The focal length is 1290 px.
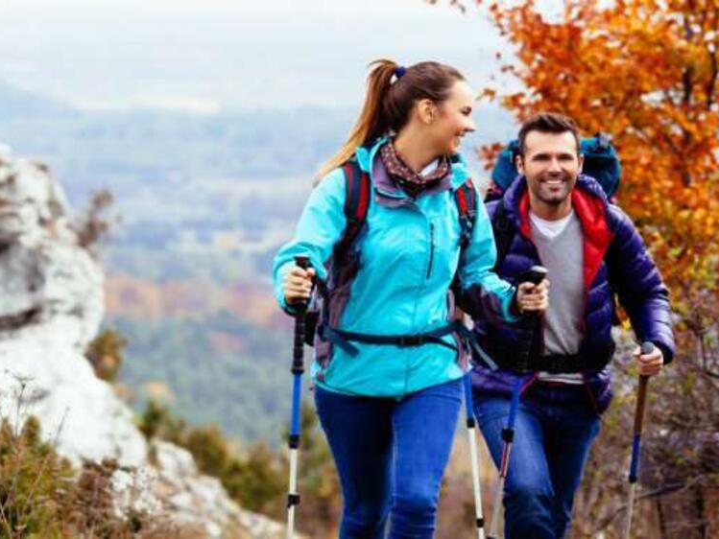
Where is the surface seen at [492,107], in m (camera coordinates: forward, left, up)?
(13.52, -1.40, 1.69)

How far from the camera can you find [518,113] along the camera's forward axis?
508 inches

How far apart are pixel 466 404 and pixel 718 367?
8.82 ft

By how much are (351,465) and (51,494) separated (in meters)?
2.16

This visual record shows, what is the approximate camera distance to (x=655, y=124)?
1312 cm

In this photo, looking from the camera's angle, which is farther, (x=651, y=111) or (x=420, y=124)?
(x=651, y=111)

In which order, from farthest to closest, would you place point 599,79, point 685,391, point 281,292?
point 599,79 > point 685,391 > point 281,292

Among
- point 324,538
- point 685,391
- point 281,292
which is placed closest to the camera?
point 281,292

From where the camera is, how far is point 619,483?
28.2 feet

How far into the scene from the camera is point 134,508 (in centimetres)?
681

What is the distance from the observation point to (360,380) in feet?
16.2

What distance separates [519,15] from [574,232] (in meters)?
8.32

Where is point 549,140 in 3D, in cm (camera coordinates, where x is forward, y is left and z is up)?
(532, -78, 53)

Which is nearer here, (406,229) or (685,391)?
(406,229)

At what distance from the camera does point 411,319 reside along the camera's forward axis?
493 centimetres

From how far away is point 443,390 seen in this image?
5.01 meters

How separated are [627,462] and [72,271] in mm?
18379

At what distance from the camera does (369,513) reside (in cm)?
515

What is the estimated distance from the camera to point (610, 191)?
5.86m

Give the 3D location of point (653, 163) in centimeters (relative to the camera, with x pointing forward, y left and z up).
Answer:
(1235, -281, 101)

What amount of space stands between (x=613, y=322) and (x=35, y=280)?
20785mm

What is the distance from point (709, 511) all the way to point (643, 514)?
1209 millimetres

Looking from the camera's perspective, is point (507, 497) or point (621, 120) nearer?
point (507, 497)
